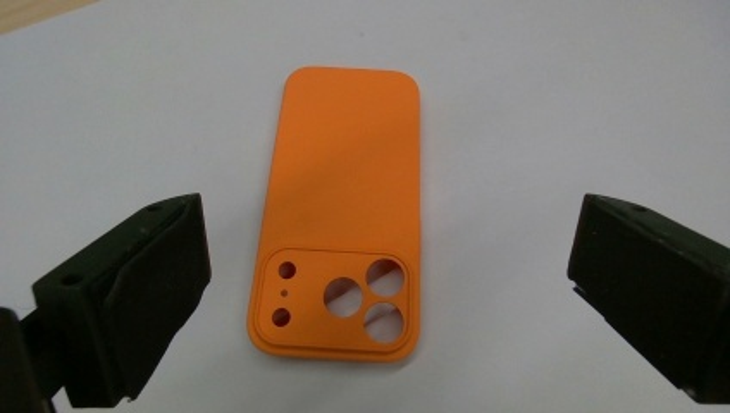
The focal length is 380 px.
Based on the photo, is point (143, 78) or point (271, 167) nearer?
point (271, 167)

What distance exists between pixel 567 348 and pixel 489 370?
3.8 centimetres

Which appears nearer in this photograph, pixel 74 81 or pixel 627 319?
pixel 627 319

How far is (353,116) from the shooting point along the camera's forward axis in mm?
200

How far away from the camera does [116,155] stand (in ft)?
0.655

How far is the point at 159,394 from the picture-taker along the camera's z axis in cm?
15.8

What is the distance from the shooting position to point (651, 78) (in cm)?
22.9

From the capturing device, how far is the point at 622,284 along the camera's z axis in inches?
2.94

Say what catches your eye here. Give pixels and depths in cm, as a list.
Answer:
- case [345, 214]: 17.9 cm

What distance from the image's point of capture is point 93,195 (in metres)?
0.191

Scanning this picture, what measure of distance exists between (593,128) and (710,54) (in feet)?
0.344

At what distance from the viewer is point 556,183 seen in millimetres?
201

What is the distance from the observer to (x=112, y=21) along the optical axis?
234 millimetres

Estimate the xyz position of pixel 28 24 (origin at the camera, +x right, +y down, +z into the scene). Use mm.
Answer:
(-210, -114, 233)

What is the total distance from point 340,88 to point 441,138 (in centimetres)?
6.3

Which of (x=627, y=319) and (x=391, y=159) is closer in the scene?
(x=627, y=319)

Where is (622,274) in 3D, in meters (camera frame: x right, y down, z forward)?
(0.052, 0.014, 0.075)

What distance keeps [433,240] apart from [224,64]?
6.34 inches
